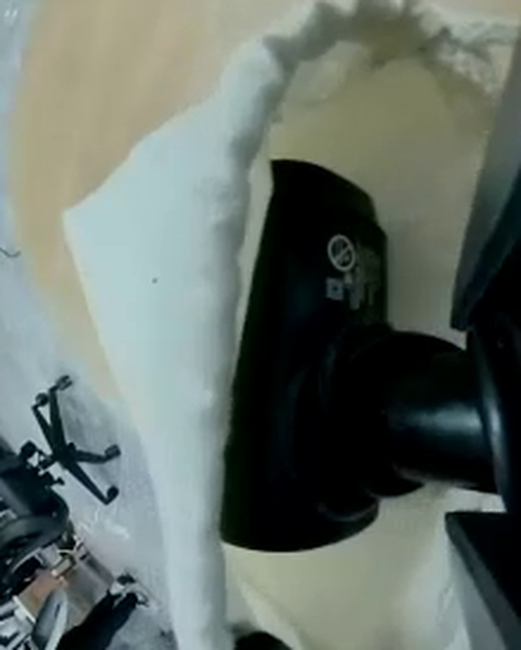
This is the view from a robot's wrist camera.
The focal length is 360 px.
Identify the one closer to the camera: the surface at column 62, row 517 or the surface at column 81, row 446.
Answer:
The surface at column 62, row 517 sits closer.
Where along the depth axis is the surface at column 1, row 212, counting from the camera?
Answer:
It's about 1.39 metres away.
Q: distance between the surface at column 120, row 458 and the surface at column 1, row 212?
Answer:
Just about 1.18 metres.
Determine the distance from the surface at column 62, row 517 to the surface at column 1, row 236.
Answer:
Approximately 1.24 metres.
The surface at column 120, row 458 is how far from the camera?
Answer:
1.46 metres.
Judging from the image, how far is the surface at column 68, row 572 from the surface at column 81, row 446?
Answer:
I'd say 1.85 metres.
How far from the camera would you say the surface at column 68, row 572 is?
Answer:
Its depth is about 2.44 metres.
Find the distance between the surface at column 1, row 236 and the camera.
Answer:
Roughly 1.45 metres.
